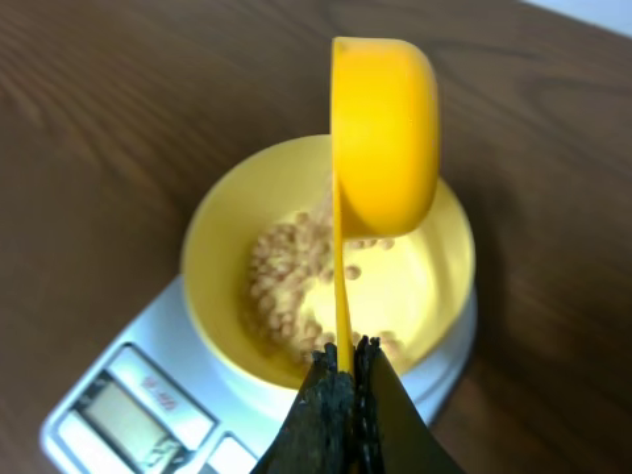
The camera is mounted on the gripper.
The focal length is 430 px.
Please report the distance between the lens and the point at [78, 207]. Answer: around 11.9 inches
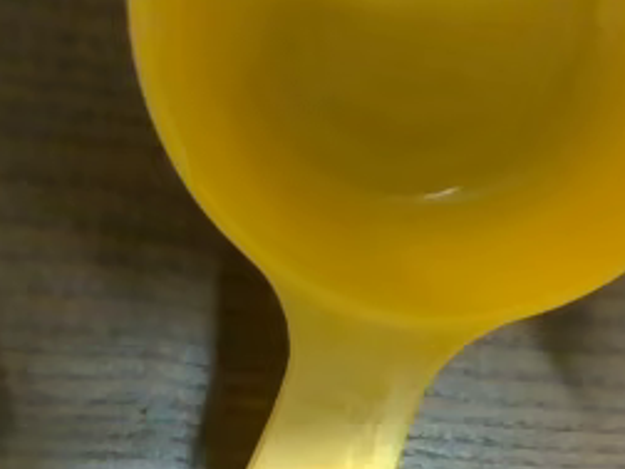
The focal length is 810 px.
Please report the distance between the lens and the point at [579, 433]. Answer: around 4.8 inches
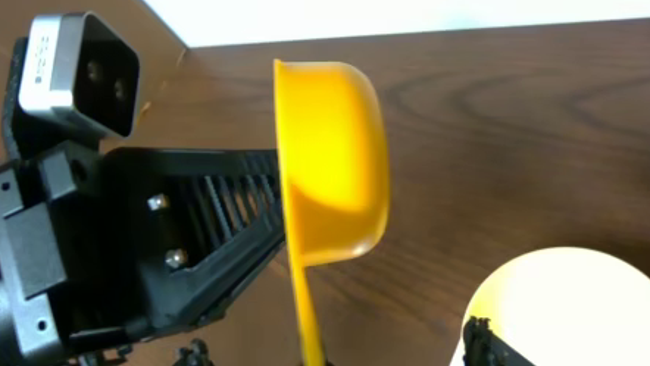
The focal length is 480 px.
Please report the distance between the lens and the point at [458, 127]. Answer: around 19.8 inches
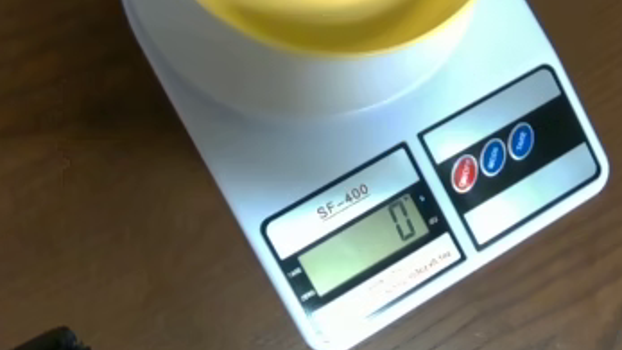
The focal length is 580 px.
Please report the distance between the lens and the point at [224, 155]. Answer: around 9.0 inches
